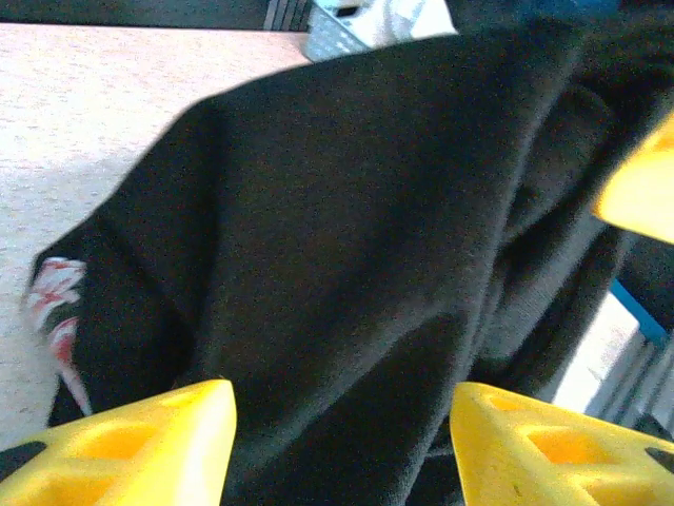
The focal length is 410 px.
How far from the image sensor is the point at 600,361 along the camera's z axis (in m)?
0.516

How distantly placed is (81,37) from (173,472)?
58.4cm

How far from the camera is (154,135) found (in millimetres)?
441

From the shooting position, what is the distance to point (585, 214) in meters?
0.100

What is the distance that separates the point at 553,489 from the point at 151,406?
2.65 inches

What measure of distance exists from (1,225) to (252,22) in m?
0.482

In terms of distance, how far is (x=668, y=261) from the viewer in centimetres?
60.5

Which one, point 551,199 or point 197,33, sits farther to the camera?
point 197,33

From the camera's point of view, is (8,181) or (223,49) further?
(223,49)

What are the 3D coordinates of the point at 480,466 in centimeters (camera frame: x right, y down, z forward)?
(2.7, 4.0, 7.5)

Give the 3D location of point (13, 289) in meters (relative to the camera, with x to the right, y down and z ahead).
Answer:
(-0.240, 0.027, 0.300)

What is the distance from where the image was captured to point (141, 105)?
1.509 ft

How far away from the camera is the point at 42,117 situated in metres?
0.398

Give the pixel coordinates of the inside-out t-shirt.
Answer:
[358, 211]

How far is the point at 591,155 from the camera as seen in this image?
97mm

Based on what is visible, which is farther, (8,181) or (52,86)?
(52,86)

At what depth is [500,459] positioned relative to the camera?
2.60 inches

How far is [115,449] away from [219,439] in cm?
1.9
